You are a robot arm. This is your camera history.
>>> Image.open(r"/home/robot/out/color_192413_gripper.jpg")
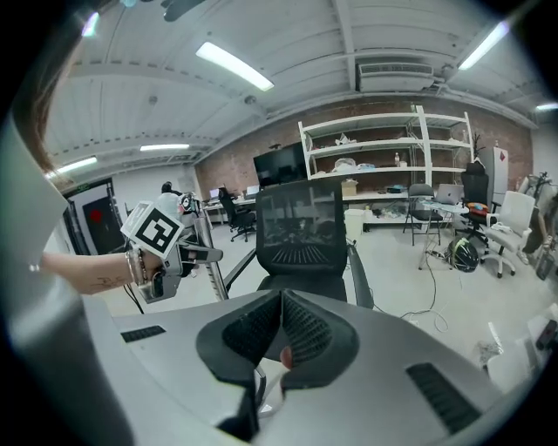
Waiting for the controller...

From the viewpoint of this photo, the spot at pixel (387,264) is four feet away.
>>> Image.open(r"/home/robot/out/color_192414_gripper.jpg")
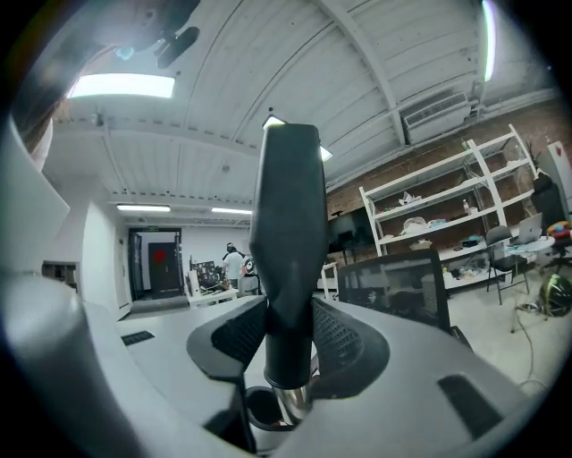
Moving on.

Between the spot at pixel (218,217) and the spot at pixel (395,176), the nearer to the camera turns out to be the spot at pixel (395,176).
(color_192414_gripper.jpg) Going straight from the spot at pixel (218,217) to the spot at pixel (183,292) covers eleven feet.
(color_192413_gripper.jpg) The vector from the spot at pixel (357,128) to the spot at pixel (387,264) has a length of eight feet.
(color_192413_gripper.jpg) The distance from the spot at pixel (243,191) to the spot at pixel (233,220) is four feet.
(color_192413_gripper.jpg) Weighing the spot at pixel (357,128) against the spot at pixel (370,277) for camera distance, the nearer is the spot at pixel (370,277).
